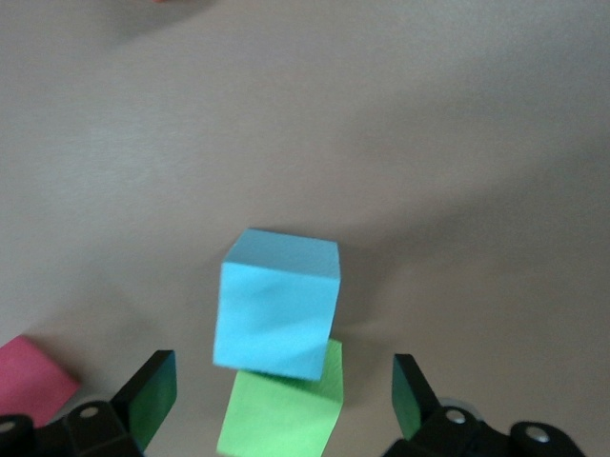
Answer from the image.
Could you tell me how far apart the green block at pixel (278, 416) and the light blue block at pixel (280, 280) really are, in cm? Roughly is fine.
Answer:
8 cm
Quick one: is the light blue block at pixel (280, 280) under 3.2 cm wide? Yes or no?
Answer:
no
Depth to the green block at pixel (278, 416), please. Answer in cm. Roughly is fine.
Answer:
20 cm
